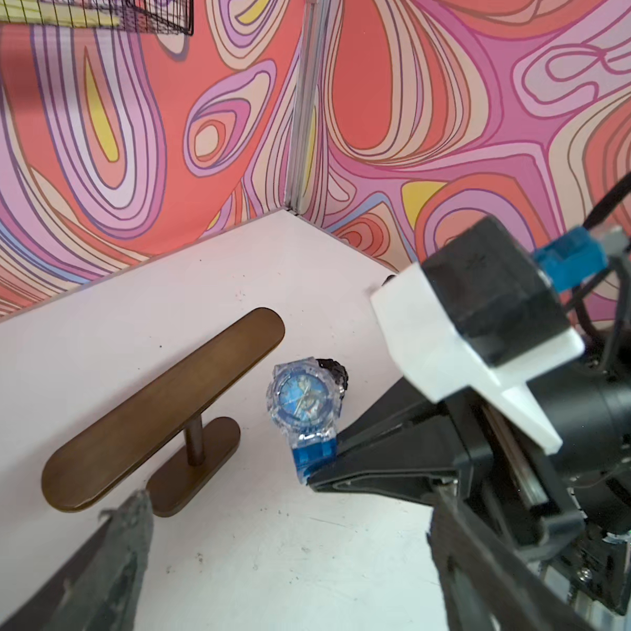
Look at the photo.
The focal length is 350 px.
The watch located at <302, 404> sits 9 centimetres from the gripper's fingertips.
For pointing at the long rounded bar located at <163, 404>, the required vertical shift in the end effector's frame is down.
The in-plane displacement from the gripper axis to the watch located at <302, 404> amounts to 1 centimetre to the right and 3 centimetres down.
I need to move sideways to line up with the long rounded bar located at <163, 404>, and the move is 10 centimetres to the left.
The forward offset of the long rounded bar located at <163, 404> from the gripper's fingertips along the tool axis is 17 centimetres.
